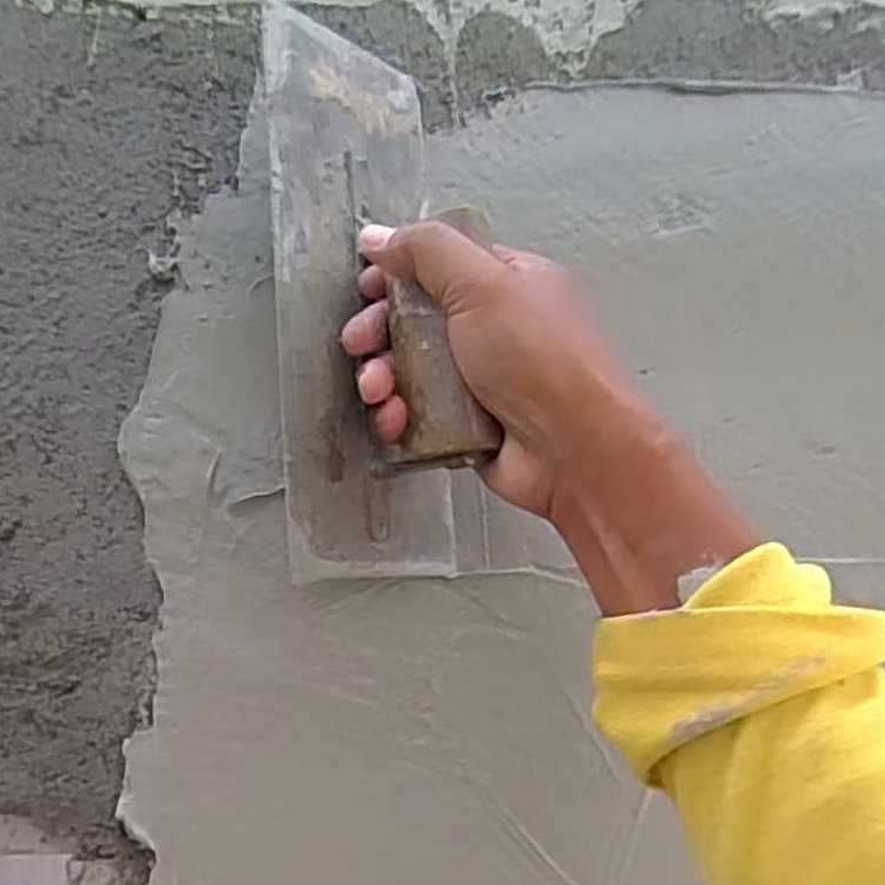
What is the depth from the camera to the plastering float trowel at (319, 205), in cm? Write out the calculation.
Edge pixels: (348, 39), (377, 578)
Physical span parallel to the image plane ≈ 24.5 cm
Span in the image = √((377 − 348)² + (578 − 39)²) = 540 px
Focal length ≈ 870 px
Distance = focal length × physical span ÷ span in the image = 870 × 24.5 ÷ 540 = 39.5 cm
